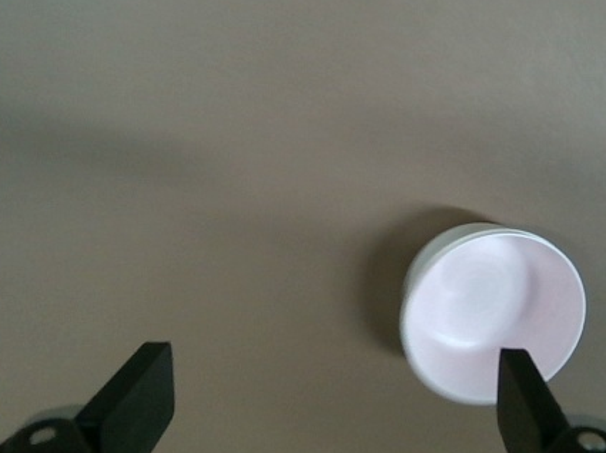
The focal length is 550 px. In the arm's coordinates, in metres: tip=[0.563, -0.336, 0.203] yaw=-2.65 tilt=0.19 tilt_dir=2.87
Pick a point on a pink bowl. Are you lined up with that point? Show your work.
Pink bowl: at (496, 311)
Going straight down, the gripper lands at: (311, 198)
Offset right in the image: about 0.124 m
Offset up in the image: about -0.086 m
Image right, in the arm's axes = (cos(yaw), sin(yaw)) = (cos(-2.65), sin(-2.65)) = (-0.882, -0.472)
Image up, in the arm's axes = (-sin(yaw), cos(yaw)) = (0.472, -0.882)
Move = offset right * image right + offset up * image up = 0.124 * (-0.882, -0.472) + (-0.086) * (0.472, -0.882) = (-0.150, 0.017) m
New position = tip + move = (0.563, -0.336) + (-0.150, 0.017) = (0.413, -0.319) m
Length of the move = sqrt((-0.150)^2 + 0.017^2) = 0.151 m
Lined up (within 0.02 m)? 0.151 >= 0.02, so no
